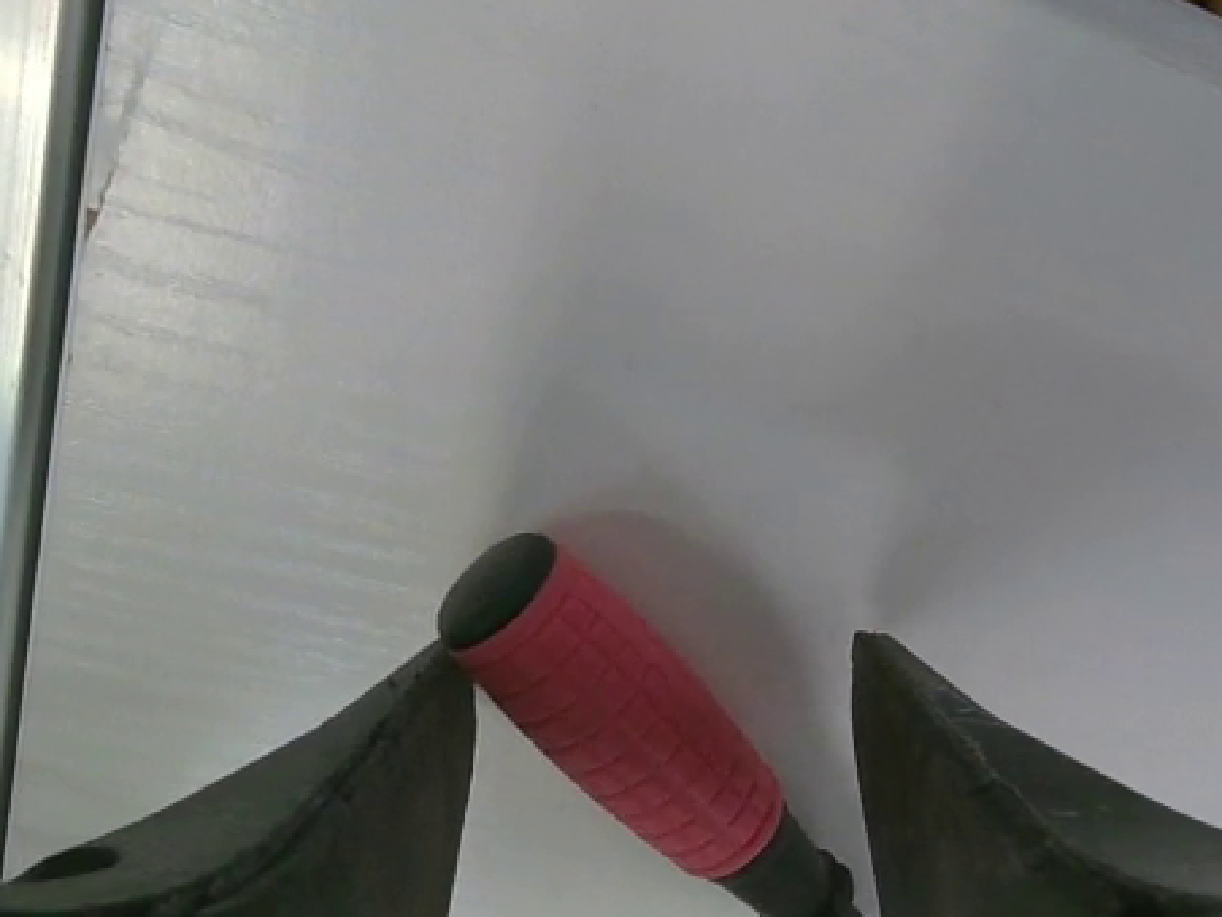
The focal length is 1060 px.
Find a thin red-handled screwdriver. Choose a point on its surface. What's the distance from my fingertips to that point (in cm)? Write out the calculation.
Where the fingertips would meet: at (660, 666), depth ≈ 14.9 cm
Thin red-handled screwdriver: at (588, 680), depth ≈ 13.3 cm
Ahead = object depth − fingertip depth = 13.3 − 14.9 = -1.6 cm
Right of the fingertips ≈ -0.9 cm
Down from the fingertips ≈ 0.0 cm
Distance = √(ahead² + right² + down²) = √((-1.6)² + (-0.9)² + 0.0²) = 1.8 cm
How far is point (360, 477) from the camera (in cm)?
14.0
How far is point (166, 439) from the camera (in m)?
0.135
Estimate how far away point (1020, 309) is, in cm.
13.9
